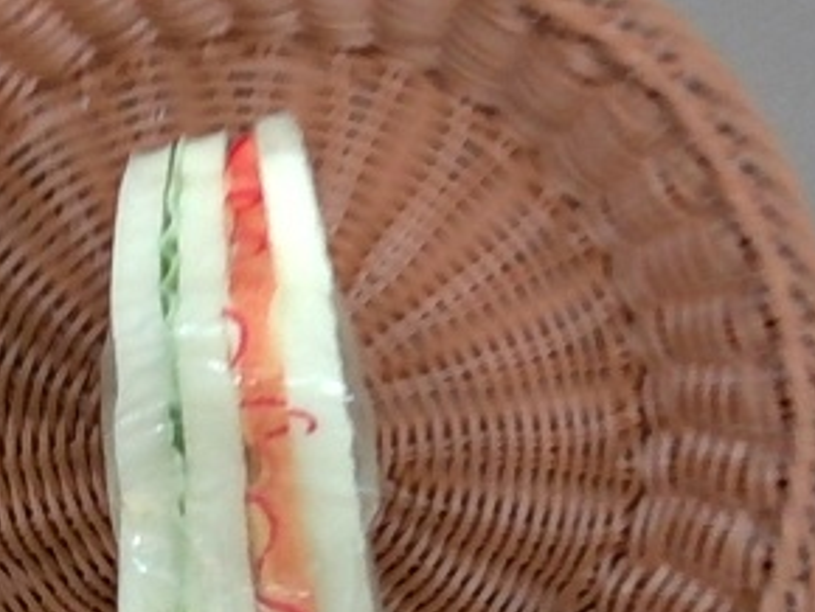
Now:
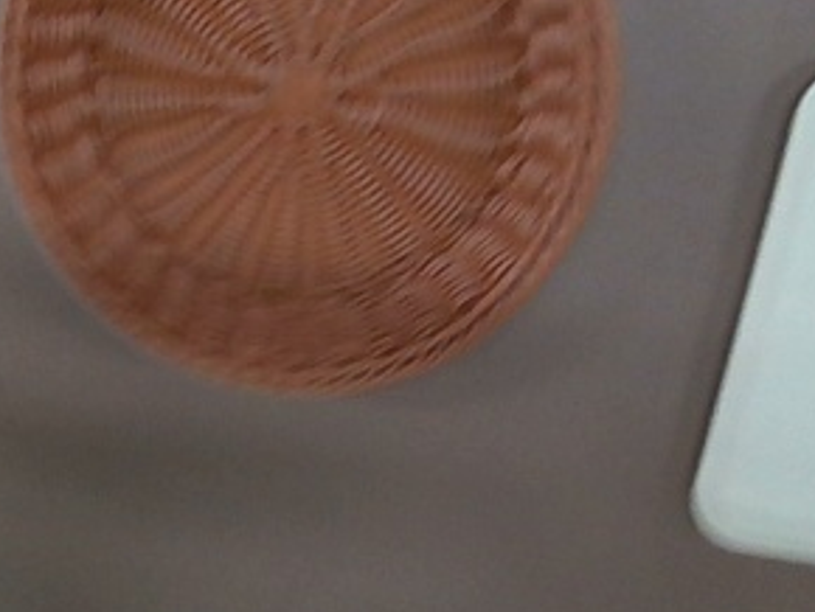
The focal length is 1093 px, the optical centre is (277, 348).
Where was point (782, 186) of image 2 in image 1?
out of view
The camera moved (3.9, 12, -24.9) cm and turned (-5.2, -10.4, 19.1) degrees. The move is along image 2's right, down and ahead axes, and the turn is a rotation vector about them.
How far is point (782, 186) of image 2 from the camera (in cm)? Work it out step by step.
In image 1: out of view, so can't triangulate
Depth ≈ 55.2 cm
